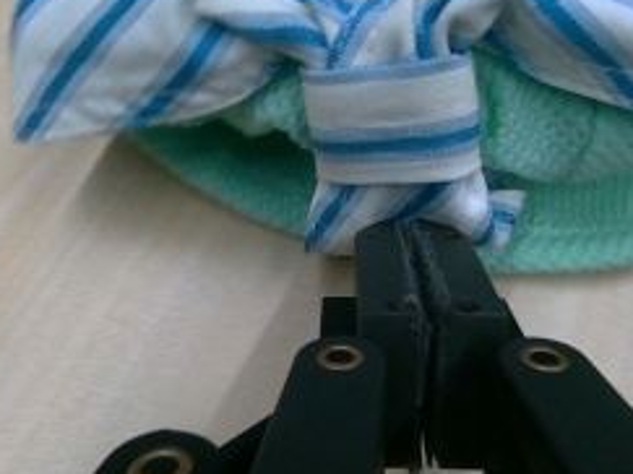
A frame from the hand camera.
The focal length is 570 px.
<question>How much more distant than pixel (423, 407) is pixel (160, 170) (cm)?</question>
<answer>5.4 cm</answer>
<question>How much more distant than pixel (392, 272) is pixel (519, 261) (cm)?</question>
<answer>3.4 cm</answer>
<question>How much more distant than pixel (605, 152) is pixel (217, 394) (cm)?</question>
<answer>2.3 cm</answer>
